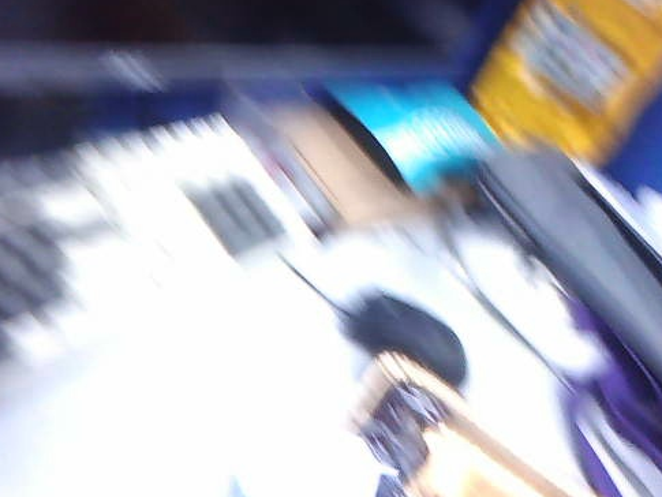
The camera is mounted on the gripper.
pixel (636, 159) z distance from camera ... 72.0 centimetres
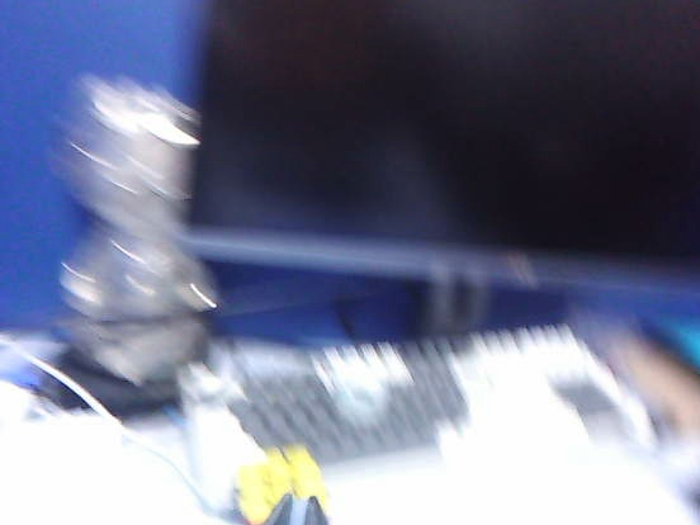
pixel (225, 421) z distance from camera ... 46.3 centimetres
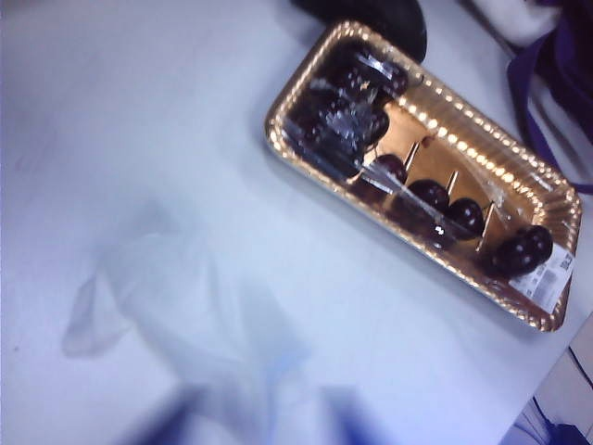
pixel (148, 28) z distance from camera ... 26.0 centimetres
